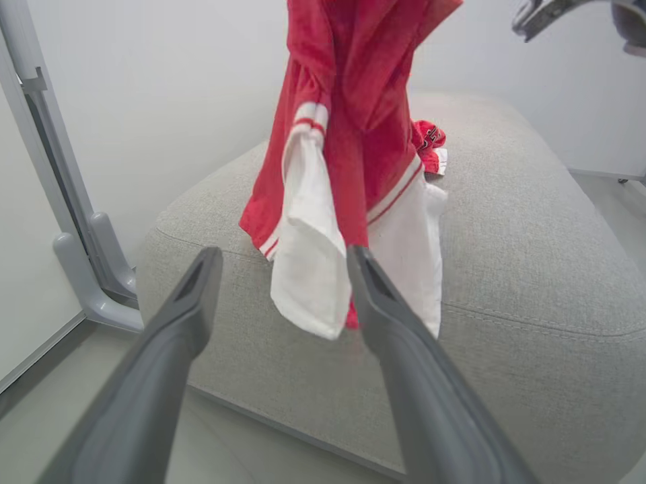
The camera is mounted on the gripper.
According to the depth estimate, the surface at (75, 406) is 51.8 centimeters from the camera.
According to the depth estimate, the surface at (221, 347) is 36.6 centimeters from the camera.
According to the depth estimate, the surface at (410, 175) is 23.2 centimeters from the camera.
